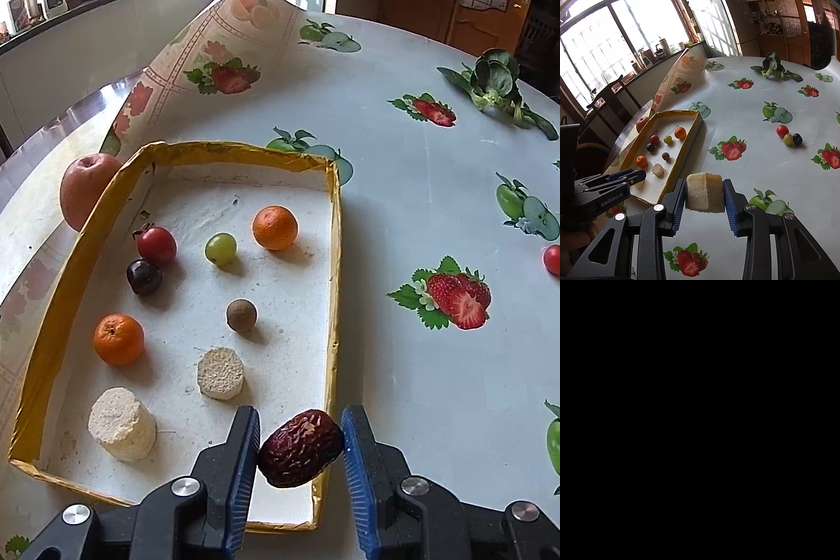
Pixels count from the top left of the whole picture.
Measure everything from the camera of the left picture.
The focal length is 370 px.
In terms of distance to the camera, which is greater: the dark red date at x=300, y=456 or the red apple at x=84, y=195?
Farther: the red apple
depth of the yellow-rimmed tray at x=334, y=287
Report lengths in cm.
Somewhere near 23.7 cm.
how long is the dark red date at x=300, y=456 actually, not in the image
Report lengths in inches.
I'd say 1.1 in.
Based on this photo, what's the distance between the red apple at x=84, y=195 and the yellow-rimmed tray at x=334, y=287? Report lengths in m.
About 0.223 m.
